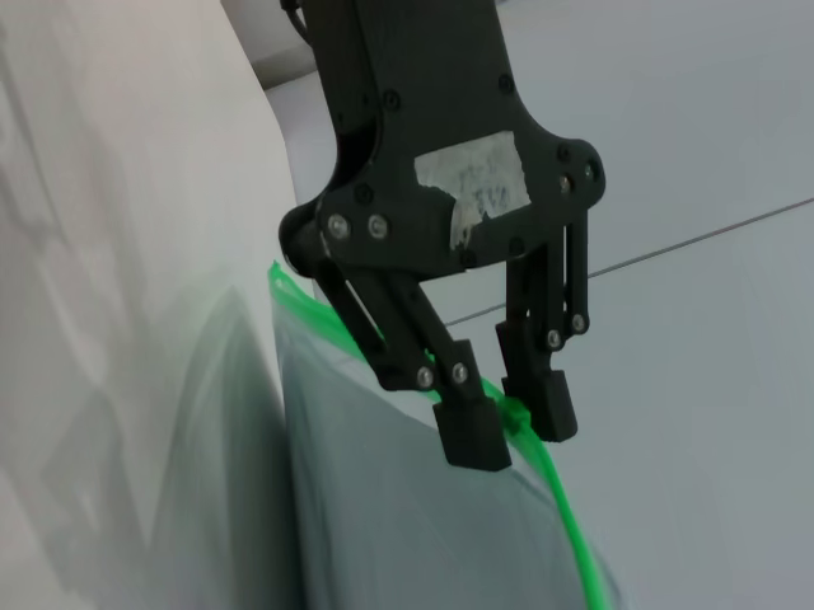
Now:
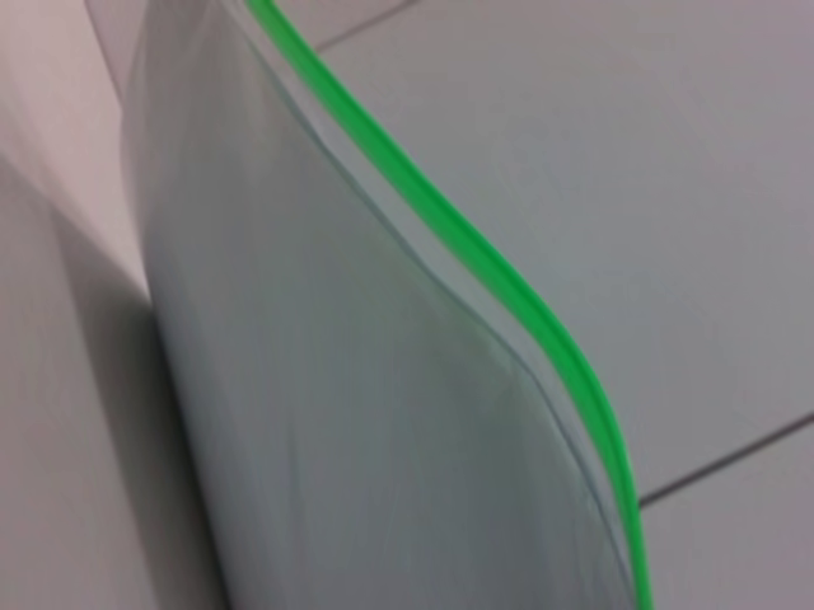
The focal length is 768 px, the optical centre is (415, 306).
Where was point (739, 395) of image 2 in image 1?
out of view
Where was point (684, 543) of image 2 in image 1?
out of view
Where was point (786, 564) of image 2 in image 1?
out of view
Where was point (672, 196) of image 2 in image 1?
out of view
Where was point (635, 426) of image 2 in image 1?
out of view
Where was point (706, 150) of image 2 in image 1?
out of view
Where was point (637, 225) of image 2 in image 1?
out of view
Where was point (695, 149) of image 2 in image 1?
out of view
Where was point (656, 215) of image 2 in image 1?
out of view
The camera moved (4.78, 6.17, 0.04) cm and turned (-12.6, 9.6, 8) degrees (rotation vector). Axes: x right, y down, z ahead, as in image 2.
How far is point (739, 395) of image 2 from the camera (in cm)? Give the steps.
Same point in image 1: out of view, so can't triangulate
Depth ≈ 41.1 cm
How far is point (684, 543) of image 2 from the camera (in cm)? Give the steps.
Same point in image 1: out of view, so can't triangulate
Depth ≈ 38.2 cm
